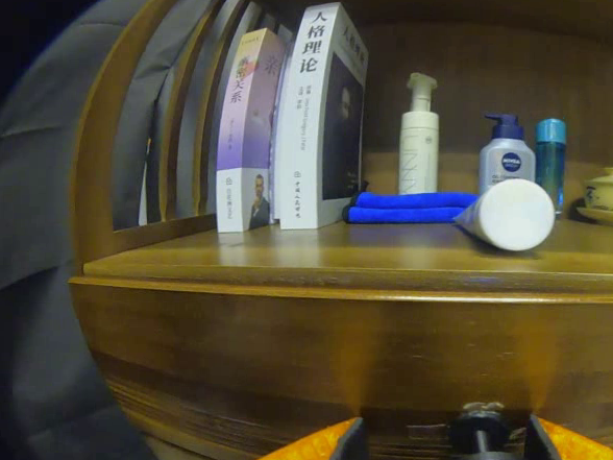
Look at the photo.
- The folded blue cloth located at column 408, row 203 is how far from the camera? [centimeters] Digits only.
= 30.6
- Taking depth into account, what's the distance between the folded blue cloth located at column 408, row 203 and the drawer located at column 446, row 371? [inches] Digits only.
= 8.6
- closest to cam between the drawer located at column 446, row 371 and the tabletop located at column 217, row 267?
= drawer
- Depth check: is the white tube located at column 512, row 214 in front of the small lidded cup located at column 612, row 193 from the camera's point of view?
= Yes
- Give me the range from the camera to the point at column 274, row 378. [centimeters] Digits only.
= 14.2
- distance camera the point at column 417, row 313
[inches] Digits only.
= 4.5
